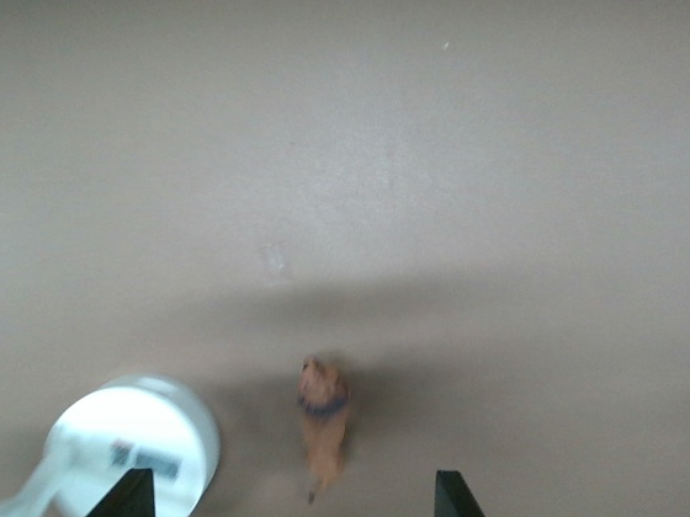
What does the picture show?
A small brown animal-like figure with a dark band around it and a round white object with a label are on a plain beige surface, with two dark gripper tips at the bottom edge.
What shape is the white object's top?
The white object's top is round.
The spot at (323, 420) sideways from the fingers: how far in metres? Positive means right.
0.008
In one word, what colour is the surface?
Beige
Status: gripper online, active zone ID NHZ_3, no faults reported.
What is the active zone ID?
The active zone ID is NHZ_3.
